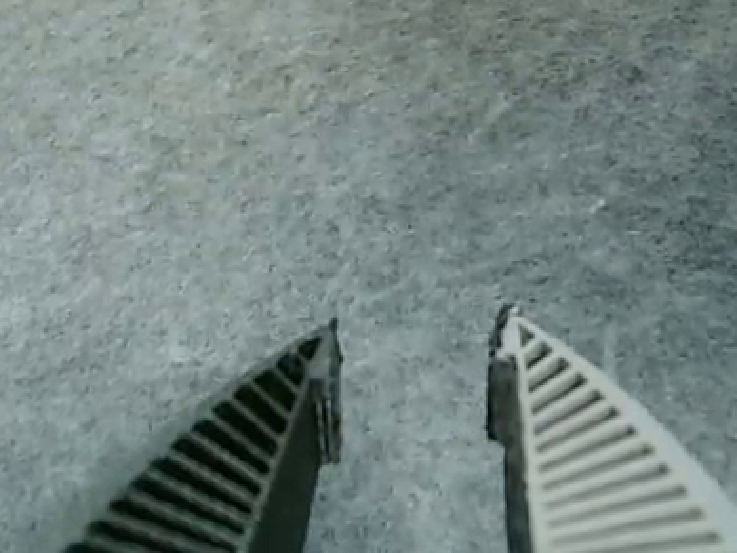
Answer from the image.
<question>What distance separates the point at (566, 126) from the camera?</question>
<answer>0.240 m</answer>
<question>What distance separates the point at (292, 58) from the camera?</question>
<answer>0.292 m</answer>
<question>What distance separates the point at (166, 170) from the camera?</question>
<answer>0.279 m</answer>
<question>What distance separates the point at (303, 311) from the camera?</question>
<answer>0.232 m</answer>
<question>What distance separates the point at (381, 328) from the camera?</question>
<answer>0.222 m</answer>
